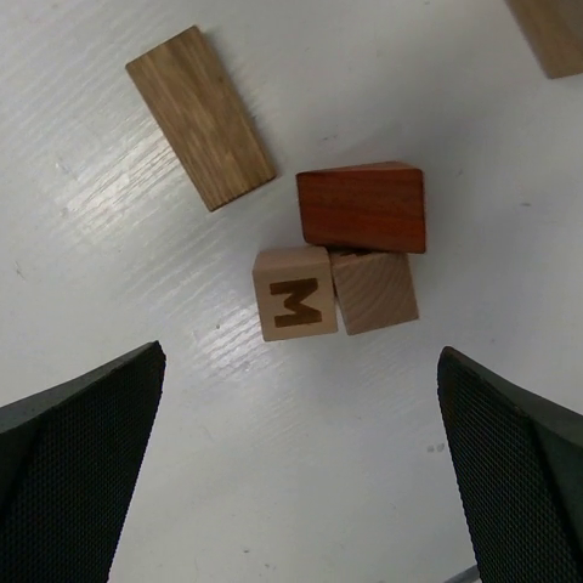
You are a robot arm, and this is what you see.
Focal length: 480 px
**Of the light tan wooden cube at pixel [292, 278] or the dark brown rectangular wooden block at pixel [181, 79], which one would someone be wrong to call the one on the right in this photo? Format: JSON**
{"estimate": "the dark brown rectangular wooden block"}

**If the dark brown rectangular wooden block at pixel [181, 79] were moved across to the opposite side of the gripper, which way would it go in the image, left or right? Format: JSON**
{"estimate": "right"}

